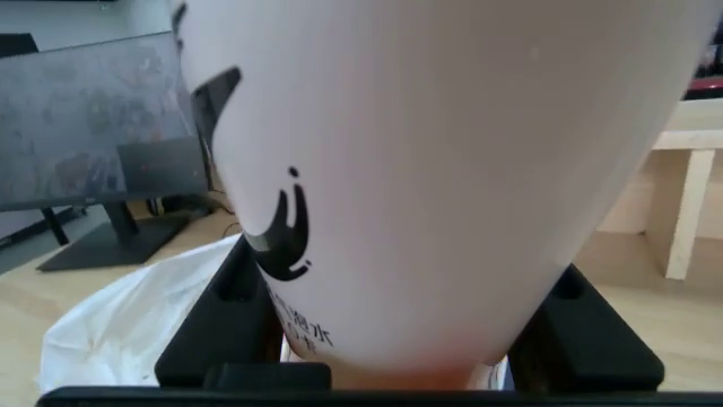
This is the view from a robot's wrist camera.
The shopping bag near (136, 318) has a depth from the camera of 45.2 cm.
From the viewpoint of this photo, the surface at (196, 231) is 76.9 cm away.
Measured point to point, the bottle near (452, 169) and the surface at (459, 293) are 2.4 cm apart.
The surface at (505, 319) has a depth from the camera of 7.0 cm.
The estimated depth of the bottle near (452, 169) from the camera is 4.8 cm.
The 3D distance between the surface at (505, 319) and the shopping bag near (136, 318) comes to 50.3 cm.
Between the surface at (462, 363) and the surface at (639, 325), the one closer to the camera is the surface at (462, 363).
